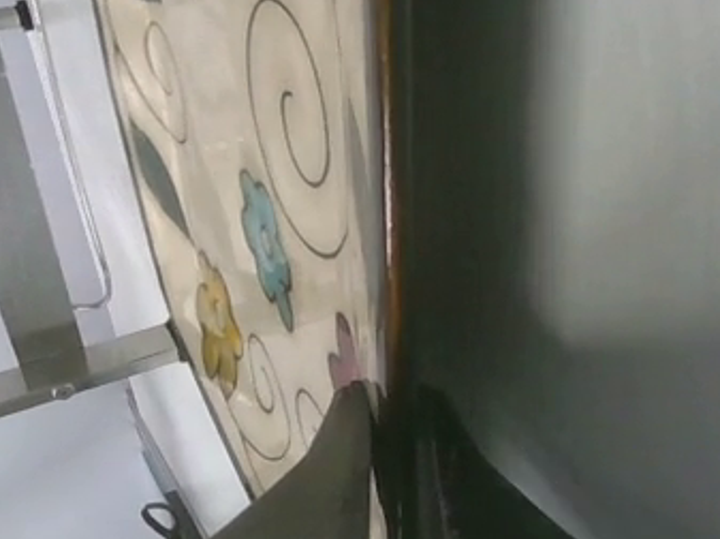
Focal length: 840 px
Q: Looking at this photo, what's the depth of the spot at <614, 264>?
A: Roughly 10.0 cm from the viewpoint.
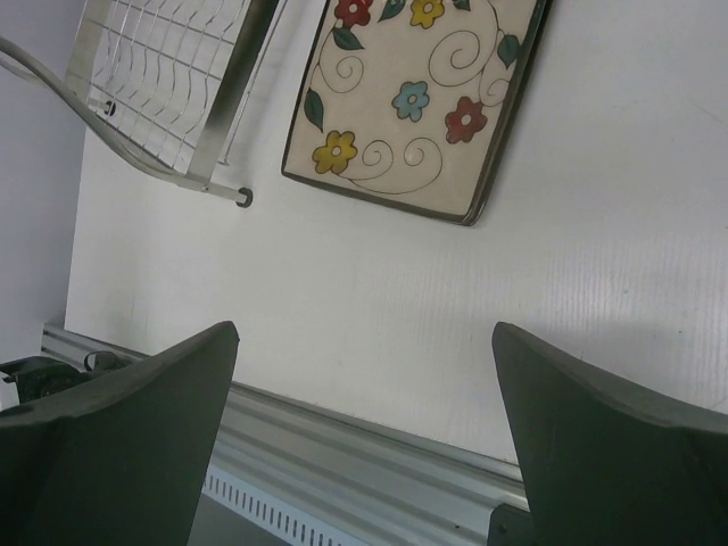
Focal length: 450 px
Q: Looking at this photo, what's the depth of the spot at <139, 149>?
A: Roughly 55.1 cm from the viewpoint.
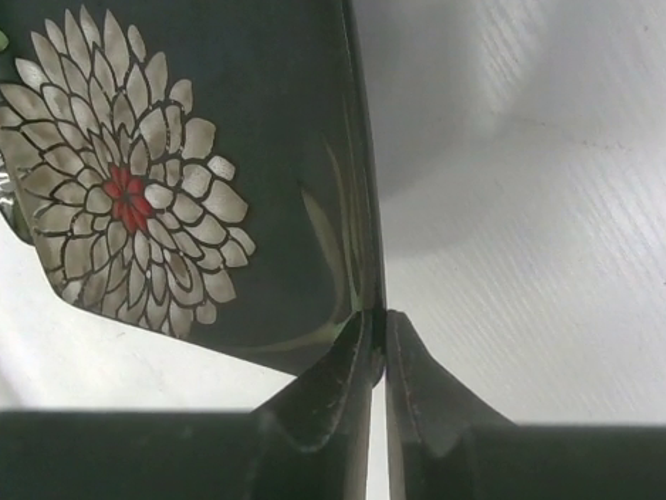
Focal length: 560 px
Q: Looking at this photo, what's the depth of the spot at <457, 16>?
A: Roughly 16.8 cm from the viewpoint.
